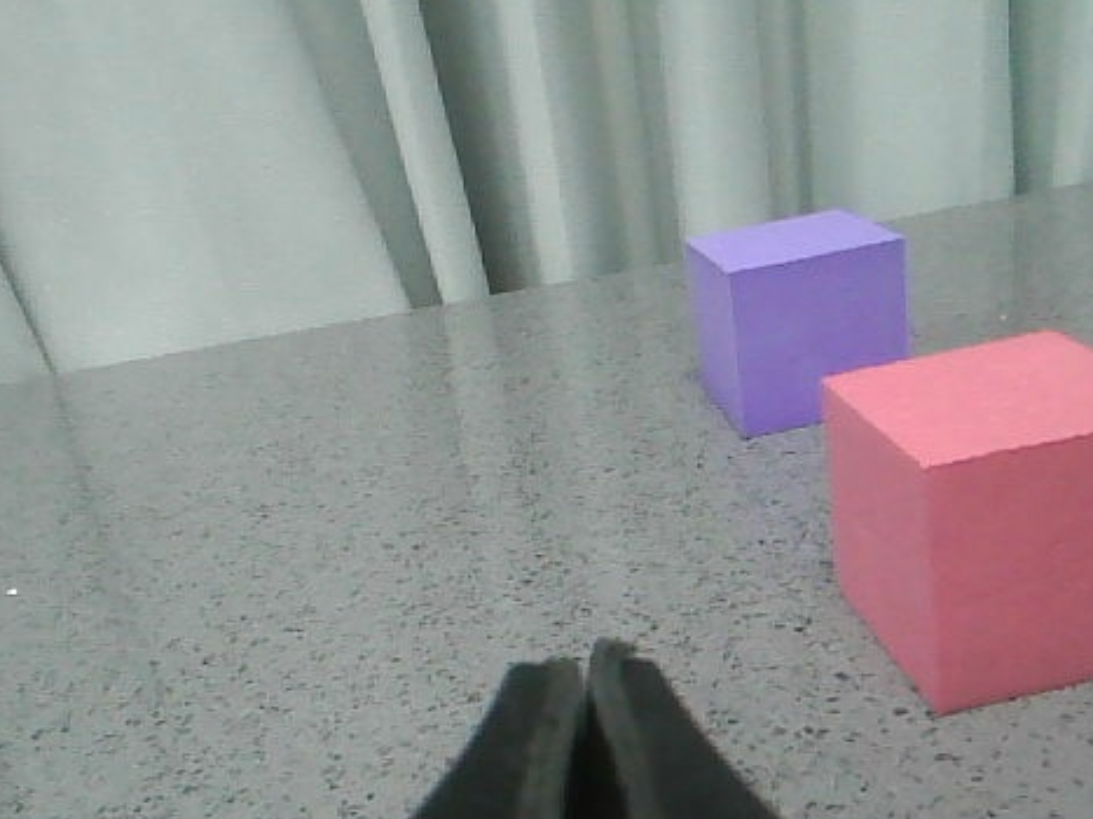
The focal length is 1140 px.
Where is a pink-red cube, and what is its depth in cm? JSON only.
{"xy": [1023, 525], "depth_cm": 22.9}
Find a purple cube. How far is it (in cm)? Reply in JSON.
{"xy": [794, 317], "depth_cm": 38.2}
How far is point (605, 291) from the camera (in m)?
0.611
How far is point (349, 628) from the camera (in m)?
0.319
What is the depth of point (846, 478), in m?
0.271
